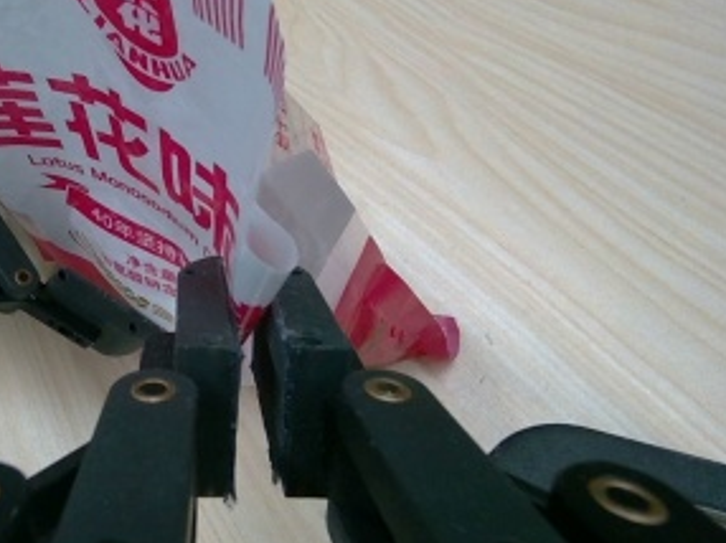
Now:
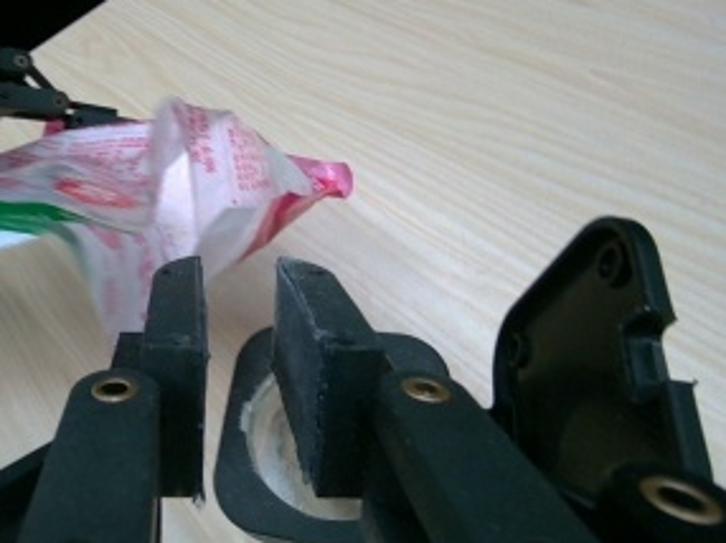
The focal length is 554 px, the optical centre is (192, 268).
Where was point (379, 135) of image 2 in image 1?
[601, 97]
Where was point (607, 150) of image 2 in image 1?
out of view
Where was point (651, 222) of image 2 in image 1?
out of view
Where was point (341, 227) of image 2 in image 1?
[540, 225]
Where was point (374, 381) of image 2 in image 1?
on the gripper
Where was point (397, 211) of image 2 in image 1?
[632, 215]
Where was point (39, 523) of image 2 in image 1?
on the gripper
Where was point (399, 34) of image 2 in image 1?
out of view
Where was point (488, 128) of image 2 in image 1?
out of view
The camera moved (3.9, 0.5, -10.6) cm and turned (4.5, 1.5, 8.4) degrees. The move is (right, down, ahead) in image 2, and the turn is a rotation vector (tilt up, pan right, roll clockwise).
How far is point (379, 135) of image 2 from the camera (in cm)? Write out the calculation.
In image 1: (601, 97)
Lens distortion: small
Corrected for the turn = (601, 97) rotated by (-4.5, -1.5, -8.4) degrees = (545, 92)
Shift in x = 545 − 379 = 166 px
Pixels from centre = 545 − 192 = 353 px
Depth = (focal length × move right − pixels from centre × move ahead) / shift = (554 × 3.9 − 353 × (-10.6)) / 166 = (2160.6 − (-3741.8)) / 166 = 5902.4 / 166 = 35.6 cm
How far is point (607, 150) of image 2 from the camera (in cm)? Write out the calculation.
In image 1: out of view, so can't triangulate
Depth by eye ≈ 30.7 cm
